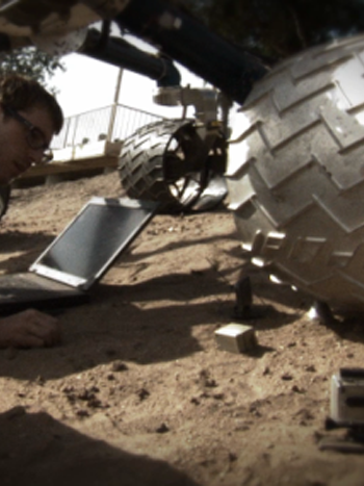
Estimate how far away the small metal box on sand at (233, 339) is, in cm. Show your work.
Edge pixels: (215, 338), (256, 338)
Real size ≈ 12.6 cm
Apparent size = 256 - 215 = 41 px
Focal length ≈ 720 px
Depth = focal length · real size / apparent size = 720 · 12.6 / 41 = 221.3 cm
